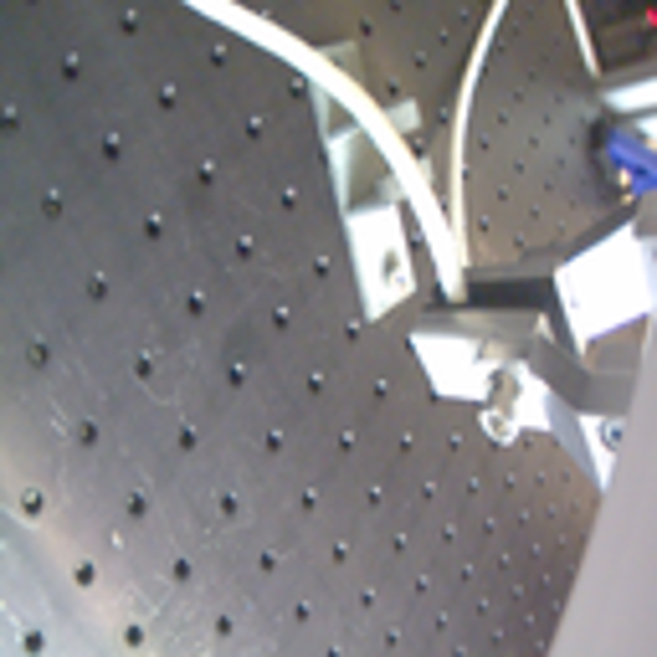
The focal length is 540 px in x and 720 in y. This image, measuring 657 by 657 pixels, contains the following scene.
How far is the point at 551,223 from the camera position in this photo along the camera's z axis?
324mm

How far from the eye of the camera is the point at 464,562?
0.265 m

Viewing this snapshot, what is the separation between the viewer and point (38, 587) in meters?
0.146

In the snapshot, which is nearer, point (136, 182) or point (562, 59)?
point (136, 182)

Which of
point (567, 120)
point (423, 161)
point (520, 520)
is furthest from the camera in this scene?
point (567, 120)

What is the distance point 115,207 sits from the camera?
0.541 feet

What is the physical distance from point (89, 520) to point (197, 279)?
0.071 metres

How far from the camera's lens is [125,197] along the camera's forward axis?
0.167 metres

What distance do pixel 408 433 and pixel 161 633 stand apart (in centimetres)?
12.6

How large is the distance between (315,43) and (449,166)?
87 mm

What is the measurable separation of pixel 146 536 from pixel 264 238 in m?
0.091

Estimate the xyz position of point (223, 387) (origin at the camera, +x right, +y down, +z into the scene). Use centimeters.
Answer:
(-3.5, 1.6, 18.7)

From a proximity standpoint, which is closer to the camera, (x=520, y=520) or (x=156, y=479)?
(x=156, y=479)

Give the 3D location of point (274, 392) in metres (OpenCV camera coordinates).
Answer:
(-0.018, 0.018, 0.200)

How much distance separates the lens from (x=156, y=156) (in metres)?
0.173

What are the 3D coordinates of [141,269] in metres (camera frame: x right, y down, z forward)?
(-0.060, -0.014, 0.170)

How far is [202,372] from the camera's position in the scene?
7.20 inches

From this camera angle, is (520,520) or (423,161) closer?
(423,161)

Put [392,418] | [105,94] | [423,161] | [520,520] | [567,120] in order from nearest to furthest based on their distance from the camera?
[105,94]
[423,161]
[392,418]
[520,520]
[567,120]

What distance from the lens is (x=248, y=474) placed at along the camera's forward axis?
0.632 ft

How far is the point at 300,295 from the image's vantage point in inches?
8.17

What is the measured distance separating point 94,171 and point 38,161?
19 mm
